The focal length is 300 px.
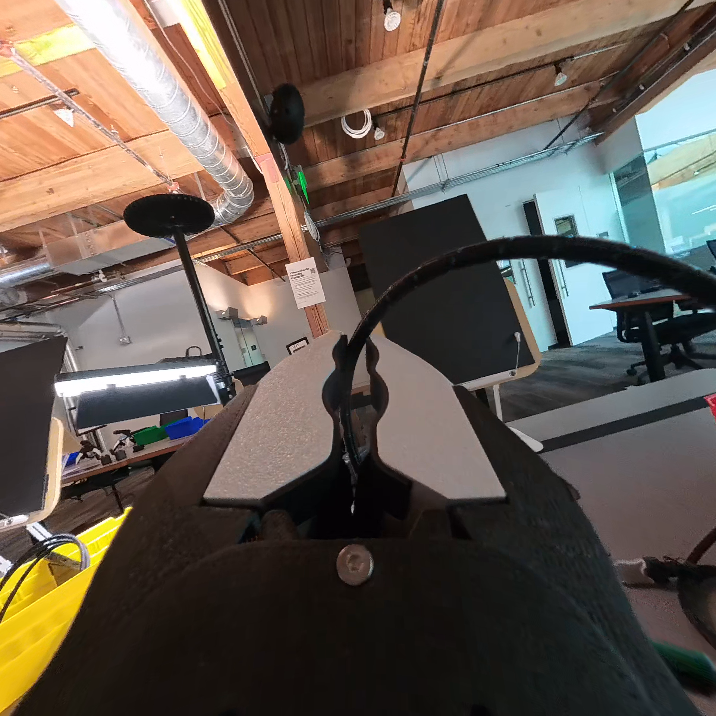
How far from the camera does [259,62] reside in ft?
8.144

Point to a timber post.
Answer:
[289,220]

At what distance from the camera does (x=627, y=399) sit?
717 mm

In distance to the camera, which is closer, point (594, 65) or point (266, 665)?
point (266, 665)

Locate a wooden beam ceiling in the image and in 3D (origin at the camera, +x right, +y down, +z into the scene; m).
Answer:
(387, 77), at (0.277, -2.616, 2.804)

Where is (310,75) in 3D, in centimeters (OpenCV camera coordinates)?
(-42.9, -257.3, 273.3)

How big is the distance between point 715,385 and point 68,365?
666.6cm

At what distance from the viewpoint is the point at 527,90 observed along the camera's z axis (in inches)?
149.47

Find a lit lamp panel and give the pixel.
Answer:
(135,377)

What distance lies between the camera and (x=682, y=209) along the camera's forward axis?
416.8 cm

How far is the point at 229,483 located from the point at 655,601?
426mm

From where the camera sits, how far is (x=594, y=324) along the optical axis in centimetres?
465.9

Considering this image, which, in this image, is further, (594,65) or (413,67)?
(594,65)

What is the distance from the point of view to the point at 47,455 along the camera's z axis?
2.304 ft

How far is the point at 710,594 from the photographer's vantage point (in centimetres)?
27.4

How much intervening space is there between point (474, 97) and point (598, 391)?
3.658 metres

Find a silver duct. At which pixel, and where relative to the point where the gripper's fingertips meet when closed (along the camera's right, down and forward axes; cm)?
[162, 100], offset (-110.0, -144.0, 155.0)

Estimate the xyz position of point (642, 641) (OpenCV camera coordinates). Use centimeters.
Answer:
(4.2, 4.2, 4.5)

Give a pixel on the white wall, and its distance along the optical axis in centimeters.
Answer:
[155, 310], 482.2 centimeters

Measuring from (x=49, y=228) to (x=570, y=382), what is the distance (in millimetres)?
5685

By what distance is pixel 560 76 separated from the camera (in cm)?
341.4
